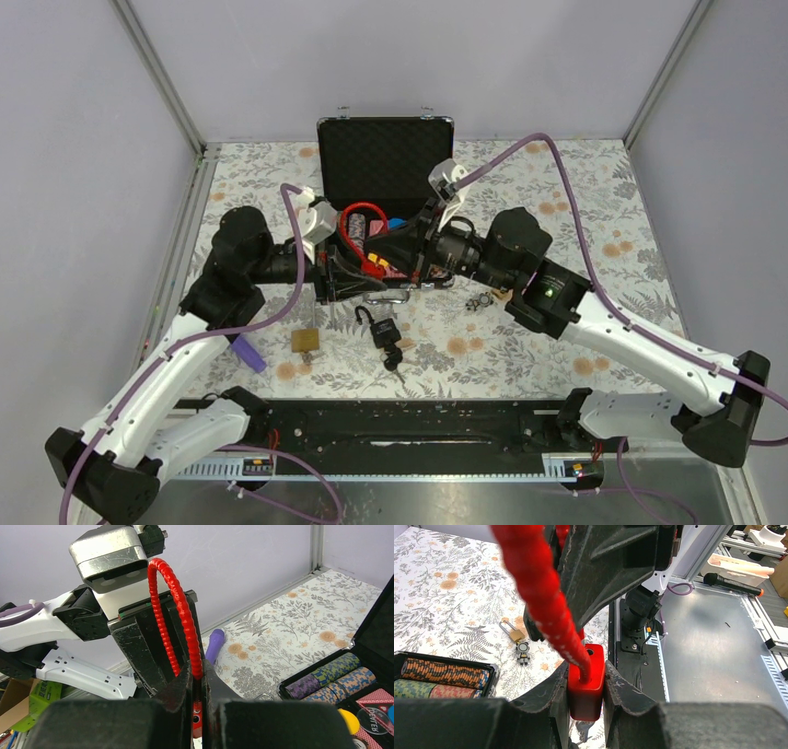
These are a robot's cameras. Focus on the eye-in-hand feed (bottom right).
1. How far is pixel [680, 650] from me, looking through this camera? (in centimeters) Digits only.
60.3
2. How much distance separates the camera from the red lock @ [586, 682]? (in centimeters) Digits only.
10.2
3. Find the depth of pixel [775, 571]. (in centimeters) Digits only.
264.9
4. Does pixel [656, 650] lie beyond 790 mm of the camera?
nope
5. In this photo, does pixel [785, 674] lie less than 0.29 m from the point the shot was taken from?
nope
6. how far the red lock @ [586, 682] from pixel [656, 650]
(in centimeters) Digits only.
51.7
